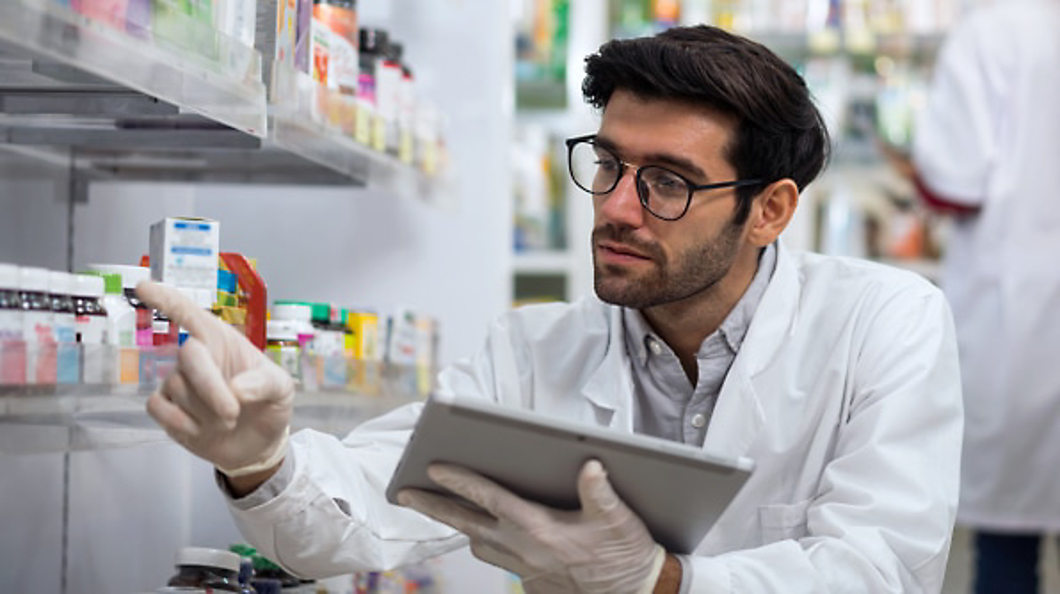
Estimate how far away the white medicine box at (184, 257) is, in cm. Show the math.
Edge pixels: (184, 217), (184, 287)
Real size ≈ 7.9 cm
Size in the image = 287 - 217 = 70 px
Focal length ≈ 1430 px
Depth = focal length × real size / size in the image = 1430 × 7.9 / 70 = 161.4 cm
